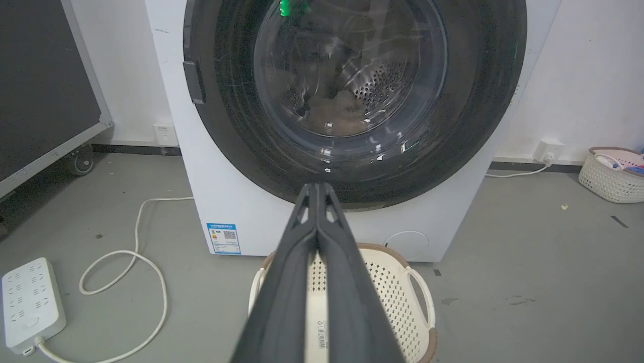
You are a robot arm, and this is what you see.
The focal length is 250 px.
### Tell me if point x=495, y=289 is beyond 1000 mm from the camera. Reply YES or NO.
NO

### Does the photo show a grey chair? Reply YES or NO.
NO

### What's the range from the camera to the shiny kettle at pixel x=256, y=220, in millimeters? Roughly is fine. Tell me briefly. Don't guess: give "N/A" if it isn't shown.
N/A

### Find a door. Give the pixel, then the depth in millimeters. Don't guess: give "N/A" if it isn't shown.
x=232, y=126, 404 mm

